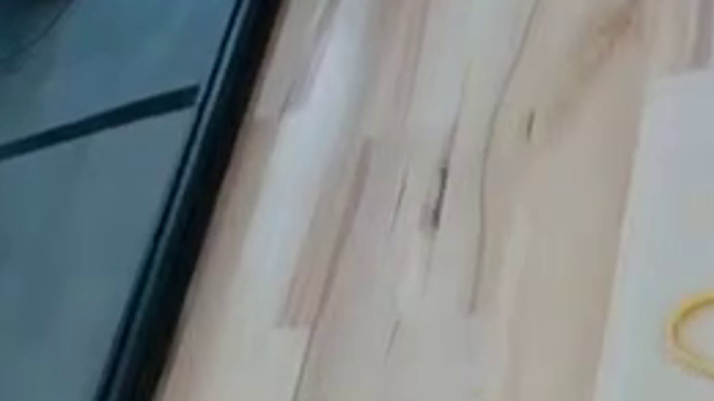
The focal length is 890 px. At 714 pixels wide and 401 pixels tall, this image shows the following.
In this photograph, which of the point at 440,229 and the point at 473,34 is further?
the point at 473,34

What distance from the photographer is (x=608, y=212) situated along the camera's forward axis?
0.299 metres

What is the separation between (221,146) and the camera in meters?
0.468

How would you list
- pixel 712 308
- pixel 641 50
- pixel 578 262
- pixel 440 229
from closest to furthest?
pixel 712 308, pixel 578 262, pixel 641 50, pixel 440 229

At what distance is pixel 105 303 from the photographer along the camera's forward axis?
2.125m

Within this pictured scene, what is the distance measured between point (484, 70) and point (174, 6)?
235.7cm

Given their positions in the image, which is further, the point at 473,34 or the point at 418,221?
the point at 473,34

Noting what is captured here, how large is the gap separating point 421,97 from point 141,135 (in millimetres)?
2088

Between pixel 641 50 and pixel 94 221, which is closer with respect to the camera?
pixel 641 50

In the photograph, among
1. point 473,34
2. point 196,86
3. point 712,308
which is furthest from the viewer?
point 196,86

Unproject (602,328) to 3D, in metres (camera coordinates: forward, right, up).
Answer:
(0.279, 0.077, -0.041)

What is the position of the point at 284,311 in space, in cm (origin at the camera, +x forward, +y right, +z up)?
(38.3, -3.2, -4.9)

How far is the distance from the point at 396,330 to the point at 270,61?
20.4cm

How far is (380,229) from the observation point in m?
0.368

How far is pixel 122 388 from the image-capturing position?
1.359 feet

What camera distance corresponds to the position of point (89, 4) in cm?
306.4

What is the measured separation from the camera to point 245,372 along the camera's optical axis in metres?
0.381

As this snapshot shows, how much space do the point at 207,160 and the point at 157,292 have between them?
0.247 ft

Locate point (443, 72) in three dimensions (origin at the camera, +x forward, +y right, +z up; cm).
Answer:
(38.8, 3.7, 5.3)

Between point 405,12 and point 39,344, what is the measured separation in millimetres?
2066

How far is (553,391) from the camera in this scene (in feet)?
0.917

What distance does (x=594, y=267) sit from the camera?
292 millimetres

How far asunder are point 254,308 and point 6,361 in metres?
2.165
